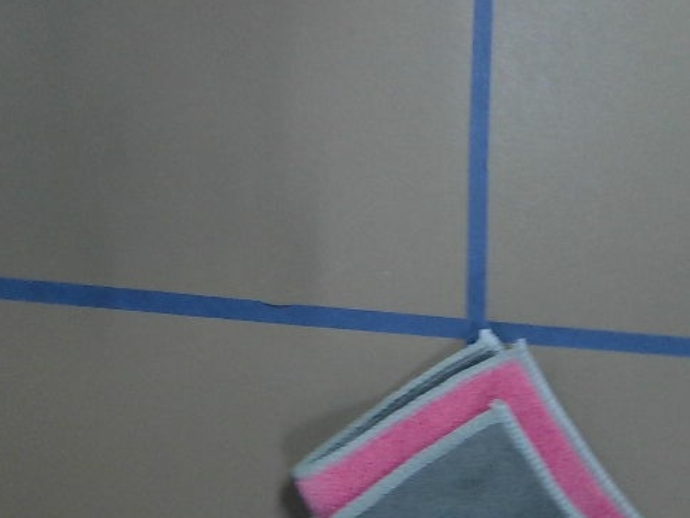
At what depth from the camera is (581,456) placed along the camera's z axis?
0.317m

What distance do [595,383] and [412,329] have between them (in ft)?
0.316

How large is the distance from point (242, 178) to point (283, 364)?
0.309ft

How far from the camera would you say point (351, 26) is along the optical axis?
13.59 inches

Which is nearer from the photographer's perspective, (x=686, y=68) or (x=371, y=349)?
(x=371, y=349)

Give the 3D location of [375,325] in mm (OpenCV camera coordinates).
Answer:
(15, 33, 323)

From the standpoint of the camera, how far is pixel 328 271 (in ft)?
1.072

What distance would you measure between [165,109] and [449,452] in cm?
21.8

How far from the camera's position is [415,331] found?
1.064 ft

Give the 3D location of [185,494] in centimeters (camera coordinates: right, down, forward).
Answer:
(-7.4, 11.0, 30.9)

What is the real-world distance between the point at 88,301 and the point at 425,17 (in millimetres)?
223

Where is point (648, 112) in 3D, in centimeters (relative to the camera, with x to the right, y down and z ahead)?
(16.2, -7.8, 34.7)

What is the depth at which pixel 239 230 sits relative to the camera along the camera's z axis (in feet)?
1.074

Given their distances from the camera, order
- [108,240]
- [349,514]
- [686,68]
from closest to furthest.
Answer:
1. [349,514]
2. [108,240]
3. [686,68]

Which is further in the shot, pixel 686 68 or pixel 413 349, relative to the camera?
pixel 686 68

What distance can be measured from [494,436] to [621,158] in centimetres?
16.0

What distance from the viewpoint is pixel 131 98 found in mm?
334

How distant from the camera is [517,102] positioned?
34.4cm

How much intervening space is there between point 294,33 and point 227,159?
0.075 meters

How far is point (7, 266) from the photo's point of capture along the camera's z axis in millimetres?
320

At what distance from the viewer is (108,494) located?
1.009ft

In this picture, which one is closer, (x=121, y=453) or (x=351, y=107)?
(x=121, y=453)

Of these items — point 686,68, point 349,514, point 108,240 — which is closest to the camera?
point 349,514
